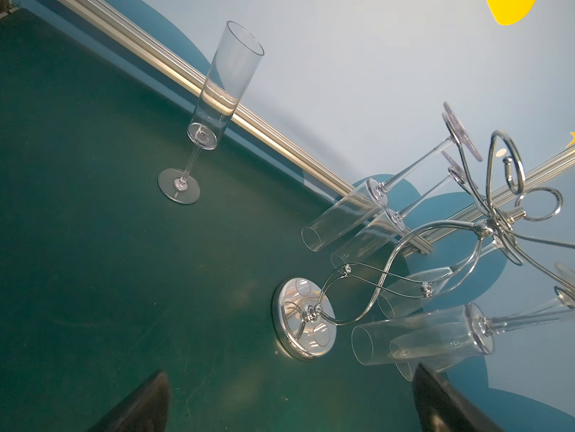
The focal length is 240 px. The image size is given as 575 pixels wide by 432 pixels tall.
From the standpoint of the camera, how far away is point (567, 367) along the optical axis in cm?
52.8

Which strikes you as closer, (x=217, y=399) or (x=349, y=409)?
(x=217, y=399)

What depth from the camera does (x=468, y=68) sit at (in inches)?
20.71

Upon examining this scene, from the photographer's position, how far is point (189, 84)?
473mm

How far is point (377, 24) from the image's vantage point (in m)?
0.470

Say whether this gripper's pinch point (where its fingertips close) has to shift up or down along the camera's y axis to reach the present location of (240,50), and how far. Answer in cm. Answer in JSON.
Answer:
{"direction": "up", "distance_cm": 22.3}

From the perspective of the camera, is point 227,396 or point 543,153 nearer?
point 227,396

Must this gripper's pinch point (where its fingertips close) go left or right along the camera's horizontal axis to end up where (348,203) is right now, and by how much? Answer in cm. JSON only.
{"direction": "right", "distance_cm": 8.8}

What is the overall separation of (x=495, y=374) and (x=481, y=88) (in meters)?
0.675

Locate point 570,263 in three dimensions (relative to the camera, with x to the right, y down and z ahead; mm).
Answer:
(722, 113, 601)

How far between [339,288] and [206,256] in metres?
0.319

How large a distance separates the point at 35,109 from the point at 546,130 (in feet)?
3.404

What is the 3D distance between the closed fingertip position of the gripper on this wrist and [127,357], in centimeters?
24.9

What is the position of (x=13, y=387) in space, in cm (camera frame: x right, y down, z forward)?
(-23.1, 13.4, 19.2)

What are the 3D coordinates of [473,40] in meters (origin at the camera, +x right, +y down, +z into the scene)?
(0.356, -0.309, 0.492)

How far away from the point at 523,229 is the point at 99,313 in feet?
3.295

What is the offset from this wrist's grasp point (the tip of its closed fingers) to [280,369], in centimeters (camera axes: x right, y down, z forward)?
(-1.0, 16.0, 26.3)

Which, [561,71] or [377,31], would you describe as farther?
[561,71]

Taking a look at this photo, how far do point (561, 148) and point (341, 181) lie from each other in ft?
1.971

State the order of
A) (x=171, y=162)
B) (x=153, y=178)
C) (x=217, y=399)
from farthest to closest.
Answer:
(x=171, y=162) > (x=153, y=178) > (x=217, y=399)

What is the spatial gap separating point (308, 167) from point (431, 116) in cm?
31.1

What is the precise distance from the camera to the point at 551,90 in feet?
1.842

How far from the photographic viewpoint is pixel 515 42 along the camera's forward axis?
0.495m

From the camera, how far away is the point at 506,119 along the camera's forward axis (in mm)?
609

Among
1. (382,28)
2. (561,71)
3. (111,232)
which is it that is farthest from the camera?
(561,71)

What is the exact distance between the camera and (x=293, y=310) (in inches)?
15.82

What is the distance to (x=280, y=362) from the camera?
35.8cm
